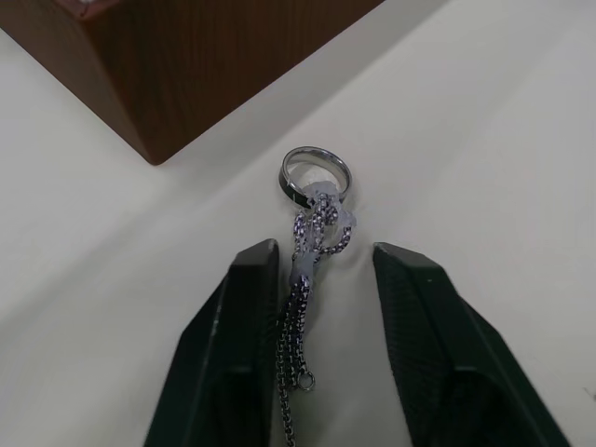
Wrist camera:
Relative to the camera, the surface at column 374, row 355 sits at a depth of 9.1 cm.
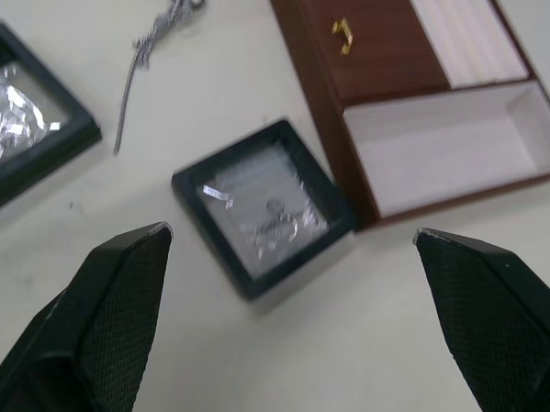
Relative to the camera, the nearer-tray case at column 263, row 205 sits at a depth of 17.8 cm.
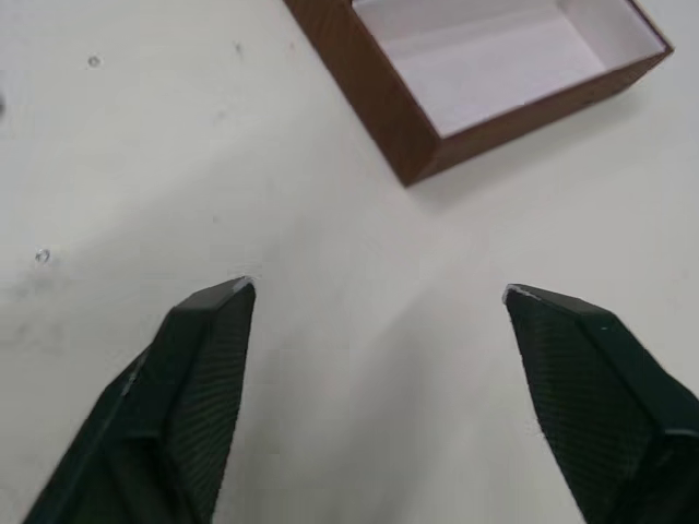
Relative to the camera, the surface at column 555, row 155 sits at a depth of 19.7 cm.
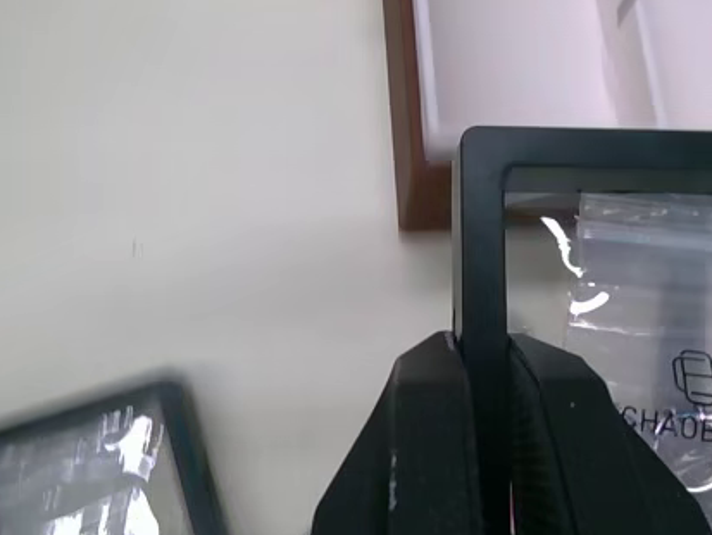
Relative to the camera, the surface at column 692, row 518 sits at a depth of 5.9 cm.
